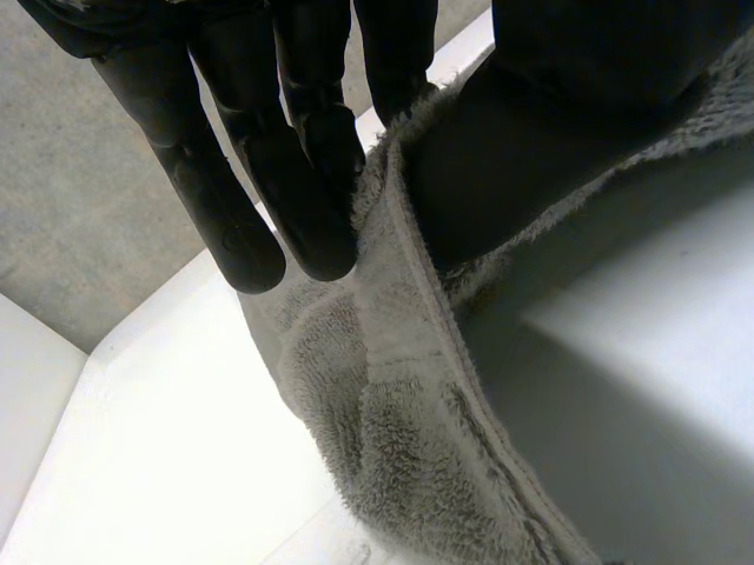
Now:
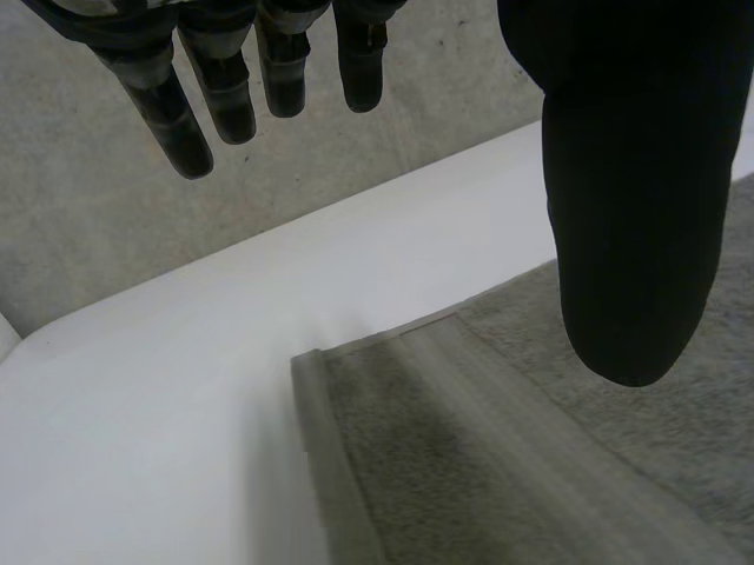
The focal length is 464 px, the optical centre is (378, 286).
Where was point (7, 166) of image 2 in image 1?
[18, 199]
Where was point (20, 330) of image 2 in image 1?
[84, 348]
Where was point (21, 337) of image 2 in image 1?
[87, 353]
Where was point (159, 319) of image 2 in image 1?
[201, 292]
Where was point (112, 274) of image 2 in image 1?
[146, 274]
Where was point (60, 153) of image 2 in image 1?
[60, 172]
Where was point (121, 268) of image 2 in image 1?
[152, 266]
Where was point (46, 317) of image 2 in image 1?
[102, 330]
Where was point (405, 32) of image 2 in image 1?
out of view
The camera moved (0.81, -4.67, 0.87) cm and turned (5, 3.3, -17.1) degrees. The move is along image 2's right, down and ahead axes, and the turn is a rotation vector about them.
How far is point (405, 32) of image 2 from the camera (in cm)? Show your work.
In image 1: out of view, so can't triangulate
Depth ≈ 61.9 cm
